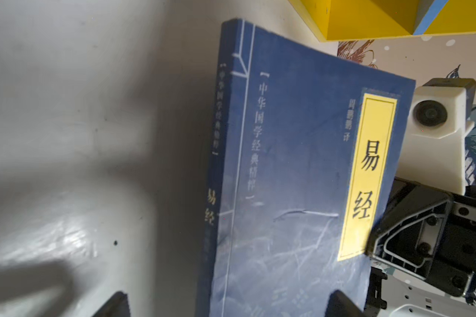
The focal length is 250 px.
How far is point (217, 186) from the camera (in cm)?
9.7
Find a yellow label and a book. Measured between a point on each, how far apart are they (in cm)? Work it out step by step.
Yellow label: pixel (374, 129), depth ~ 15.0 cm
Book: pixel (310, 113), depth ~ 11.8 cm
Offset in the image plane ~ 4.9 cm
Depth offset = 15.0 - 11.8 = 3.2 cm
Distance = sqrt(offset in the image plane**2 + depth offset**2) = sqrt(4.9**2 + 3.2**2) = 5.9 cm
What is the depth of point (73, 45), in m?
0.081
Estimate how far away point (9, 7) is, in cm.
6.5
